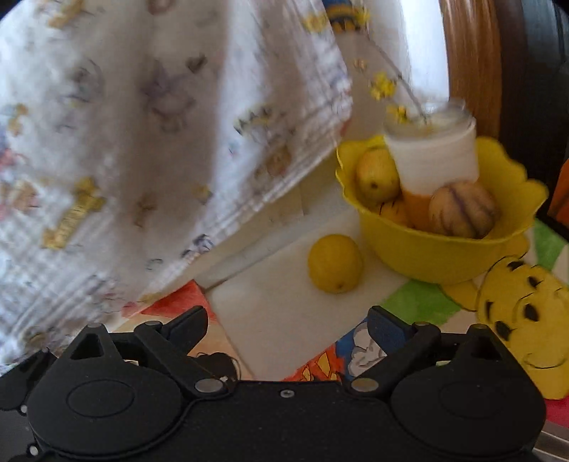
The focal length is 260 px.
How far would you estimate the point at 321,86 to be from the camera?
0.724 ft

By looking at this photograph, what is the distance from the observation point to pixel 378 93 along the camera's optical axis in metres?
0.214

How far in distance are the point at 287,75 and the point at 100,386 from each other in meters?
0.242

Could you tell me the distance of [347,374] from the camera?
19.9 cm

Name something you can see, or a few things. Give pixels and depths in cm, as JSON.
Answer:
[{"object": "yellow bowl", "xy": [437, 256], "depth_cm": 18.6}, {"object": "white jar", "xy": [432, 156], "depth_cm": 16.7}, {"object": "yellow lemon", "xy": [335, 263], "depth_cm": 24.1}, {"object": "yellow fruit", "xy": [378, 175], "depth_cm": 24.2}, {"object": "striped fruit", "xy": [461, 209], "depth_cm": 14.6}]

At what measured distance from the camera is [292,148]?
0.241 m

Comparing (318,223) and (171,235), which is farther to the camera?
(318,223)

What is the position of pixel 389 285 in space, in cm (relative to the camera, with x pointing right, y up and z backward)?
(10.3, -4.1, -25.3)

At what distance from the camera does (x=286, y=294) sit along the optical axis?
27.7cm

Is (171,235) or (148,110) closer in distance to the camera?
(148,110)

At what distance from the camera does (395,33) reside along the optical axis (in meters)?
0.246

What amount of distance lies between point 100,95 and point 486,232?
27.5 centimetres

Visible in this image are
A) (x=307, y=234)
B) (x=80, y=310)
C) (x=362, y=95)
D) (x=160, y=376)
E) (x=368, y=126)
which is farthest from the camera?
(x=307, y=234)

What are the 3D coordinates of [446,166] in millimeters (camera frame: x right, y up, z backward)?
(117, 58, -166)

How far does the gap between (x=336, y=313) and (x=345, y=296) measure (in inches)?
0.83

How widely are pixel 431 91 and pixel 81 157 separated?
1.326ft

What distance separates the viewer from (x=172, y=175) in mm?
204

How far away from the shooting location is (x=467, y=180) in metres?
0.154
